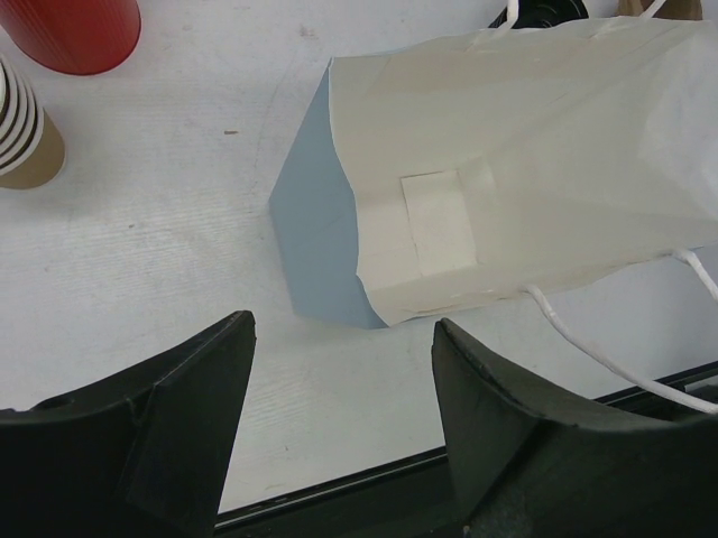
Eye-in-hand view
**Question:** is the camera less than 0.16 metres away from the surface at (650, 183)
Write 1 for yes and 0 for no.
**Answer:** 0

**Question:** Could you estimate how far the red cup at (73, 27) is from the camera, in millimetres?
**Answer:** It's roughly 316 millimetres from the lens.

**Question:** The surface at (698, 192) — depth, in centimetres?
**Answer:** It's about 23.8 centimetres away.

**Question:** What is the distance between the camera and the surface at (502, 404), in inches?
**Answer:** Looks like 3.1 inches.

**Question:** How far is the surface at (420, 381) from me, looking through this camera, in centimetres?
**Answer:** Somewhere near 45.9 centimetres.

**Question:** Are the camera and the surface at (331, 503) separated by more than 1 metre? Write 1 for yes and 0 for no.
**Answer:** 0

